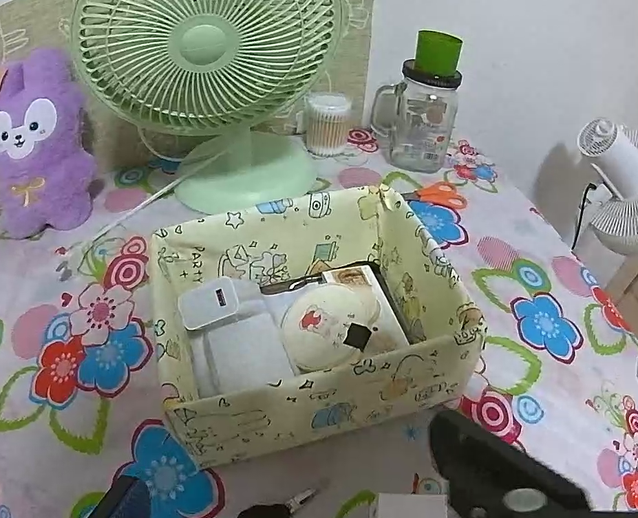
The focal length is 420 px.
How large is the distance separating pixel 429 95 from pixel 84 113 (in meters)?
0.426

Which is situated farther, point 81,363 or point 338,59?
point 338,59

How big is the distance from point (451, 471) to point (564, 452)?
0.281 meters

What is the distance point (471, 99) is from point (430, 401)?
22.60 inches

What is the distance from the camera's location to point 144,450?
0.890 ft

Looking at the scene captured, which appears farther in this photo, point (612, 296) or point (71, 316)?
point (612, 296)

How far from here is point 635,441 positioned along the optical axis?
0.945ft

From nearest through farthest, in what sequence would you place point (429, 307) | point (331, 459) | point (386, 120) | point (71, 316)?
point (331, 459)
point (429, 307)
point (71, 316)
point (386, 120)

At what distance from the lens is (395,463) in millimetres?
276

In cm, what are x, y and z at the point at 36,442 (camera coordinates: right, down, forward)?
(-23.5, 13.6, 26.6)

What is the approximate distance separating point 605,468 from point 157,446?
1.237 feet

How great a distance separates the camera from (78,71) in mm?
298

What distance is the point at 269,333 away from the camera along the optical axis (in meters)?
0.304

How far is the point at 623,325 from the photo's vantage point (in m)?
0.389

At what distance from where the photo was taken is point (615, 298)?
1.236 meters

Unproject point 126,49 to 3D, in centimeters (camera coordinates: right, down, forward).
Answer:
(-14.2, -17.1, 27.5)

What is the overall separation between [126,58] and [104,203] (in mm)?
253

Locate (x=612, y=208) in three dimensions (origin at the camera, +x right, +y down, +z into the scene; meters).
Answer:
(0.571, -0.138, 0.691)

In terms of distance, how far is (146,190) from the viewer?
1.650 ft

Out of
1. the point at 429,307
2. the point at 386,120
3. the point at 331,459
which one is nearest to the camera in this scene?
the point at 331,459

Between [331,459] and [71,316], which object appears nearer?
[331,459]

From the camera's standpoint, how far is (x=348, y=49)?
0.548m

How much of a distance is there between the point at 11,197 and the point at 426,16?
1.936ft
